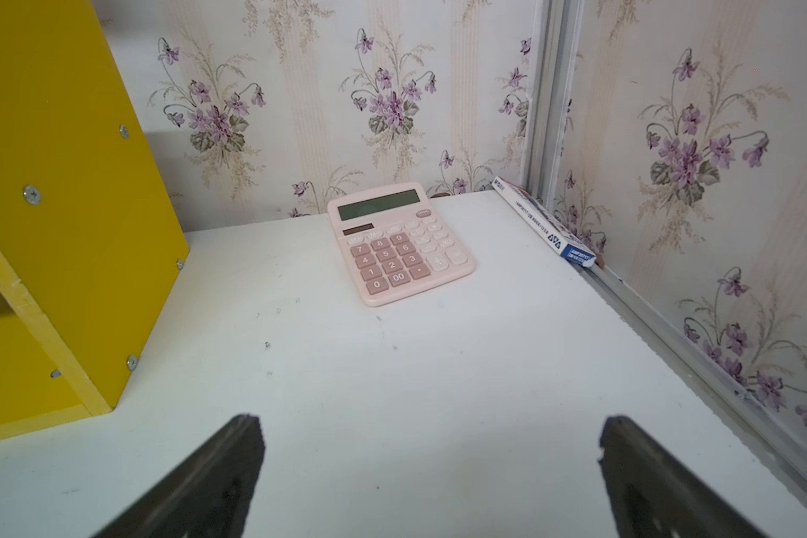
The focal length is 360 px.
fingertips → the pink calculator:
268 millimeters
